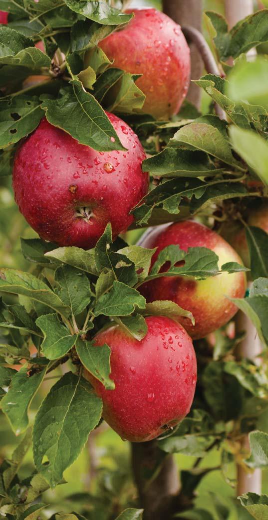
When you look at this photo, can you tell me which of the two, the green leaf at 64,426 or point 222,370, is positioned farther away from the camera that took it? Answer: Point 222,370
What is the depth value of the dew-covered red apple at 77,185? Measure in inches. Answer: Approximately 18.1 inches
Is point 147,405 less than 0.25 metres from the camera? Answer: Nope
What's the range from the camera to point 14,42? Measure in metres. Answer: Approximately 0.472 metres
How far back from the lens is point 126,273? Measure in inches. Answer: Approximately 18.5 inches
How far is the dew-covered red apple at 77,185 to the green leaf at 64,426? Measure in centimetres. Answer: Approximately 13.7 centimetres
